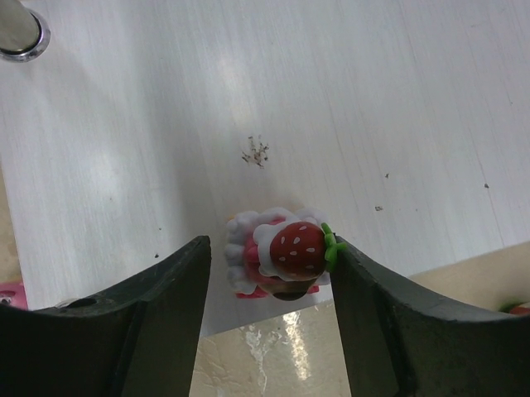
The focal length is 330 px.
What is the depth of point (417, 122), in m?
0.201
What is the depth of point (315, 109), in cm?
19.2
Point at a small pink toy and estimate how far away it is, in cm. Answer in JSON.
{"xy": [12, 291], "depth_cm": 19.0}
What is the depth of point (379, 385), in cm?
8.0
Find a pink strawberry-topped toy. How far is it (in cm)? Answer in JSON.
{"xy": [280, 251], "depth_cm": 12.1}
